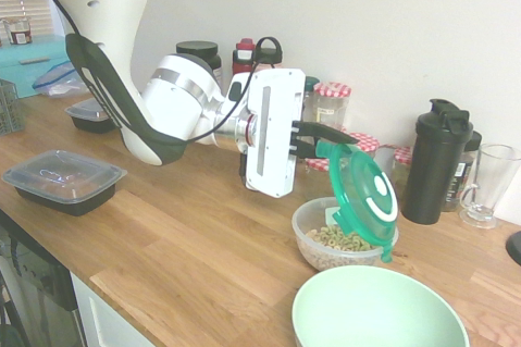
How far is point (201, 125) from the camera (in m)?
0.71
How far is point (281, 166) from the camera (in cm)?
66.3
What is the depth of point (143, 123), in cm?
57.6
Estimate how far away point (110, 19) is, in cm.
45.9
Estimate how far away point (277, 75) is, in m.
0.62
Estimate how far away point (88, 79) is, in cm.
51.8
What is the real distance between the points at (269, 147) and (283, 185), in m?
0.06
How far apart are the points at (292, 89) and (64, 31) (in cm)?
31.0
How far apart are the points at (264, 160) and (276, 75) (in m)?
0.13
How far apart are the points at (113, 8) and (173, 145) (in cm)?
21.7
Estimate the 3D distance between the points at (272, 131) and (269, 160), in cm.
4.7
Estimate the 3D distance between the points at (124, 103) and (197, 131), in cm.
19.4
